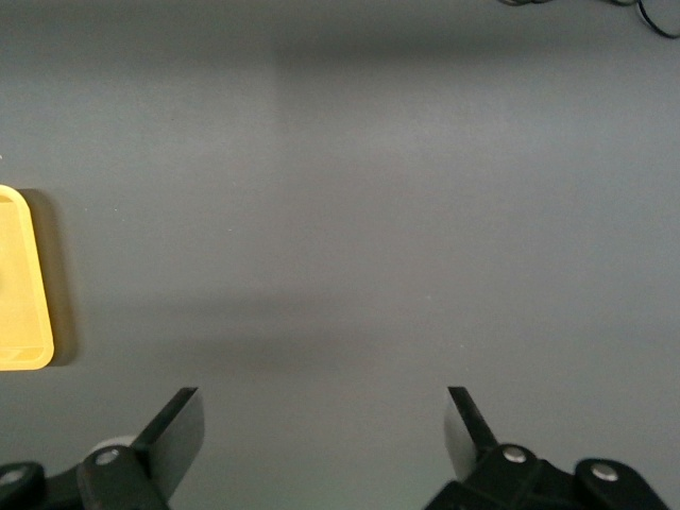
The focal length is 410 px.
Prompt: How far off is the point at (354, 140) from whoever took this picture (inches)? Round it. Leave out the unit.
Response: 21

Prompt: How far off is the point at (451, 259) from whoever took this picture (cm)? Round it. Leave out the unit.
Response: 57

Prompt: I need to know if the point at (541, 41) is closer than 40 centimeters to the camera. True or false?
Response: false

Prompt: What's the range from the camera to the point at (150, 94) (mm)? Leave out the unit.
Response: 543

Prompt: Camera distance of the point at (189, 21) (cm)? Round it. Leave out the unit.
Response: 52

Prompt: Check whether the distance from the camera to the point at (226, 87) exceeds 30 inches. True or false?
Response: false

